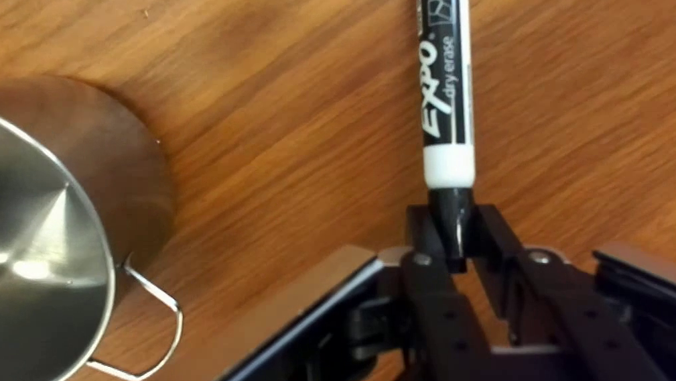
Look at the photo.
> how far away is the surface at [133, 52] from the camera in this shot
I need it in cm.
~20.2 cm.
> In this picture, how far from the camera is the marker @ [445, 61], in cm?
~16.3 cm.
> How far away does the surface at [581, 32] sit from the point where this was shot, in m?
~0.199 m.
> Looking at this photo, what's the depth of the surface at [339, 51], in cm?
~20.2 cm.
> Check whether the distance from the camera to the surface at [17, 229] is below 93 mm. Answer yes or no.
No.
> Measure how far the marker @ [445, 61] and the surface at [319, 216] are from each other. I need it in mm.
~93 mm.
